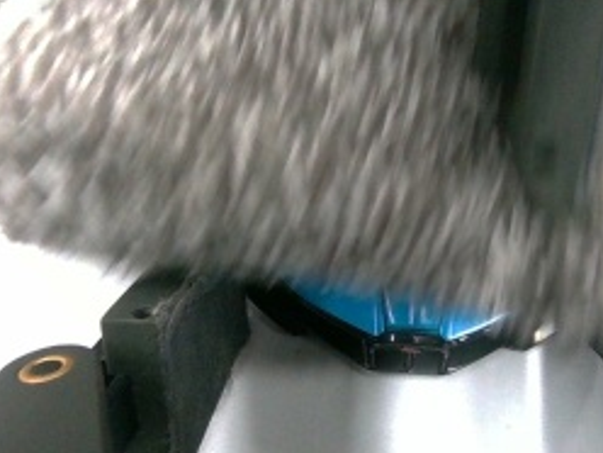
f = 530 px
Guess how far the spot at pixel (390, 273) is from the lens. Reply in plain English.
Around 7.1 cm.

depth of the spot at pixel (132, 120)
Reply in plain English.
7.0 cm from the camera.

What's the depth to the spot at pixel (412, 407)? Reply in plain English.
About 9.8 cm.

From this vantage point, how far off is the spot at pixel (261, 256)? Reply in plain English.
The depth is 7.3 cm.

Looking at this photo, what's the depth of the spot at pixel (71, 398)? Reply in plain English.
The depth is 6.3 cm.

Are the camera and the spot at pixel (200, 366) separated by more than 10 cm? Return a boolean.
false

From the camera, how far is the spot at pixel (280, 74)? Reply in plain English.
The depth is 6.2 cm.

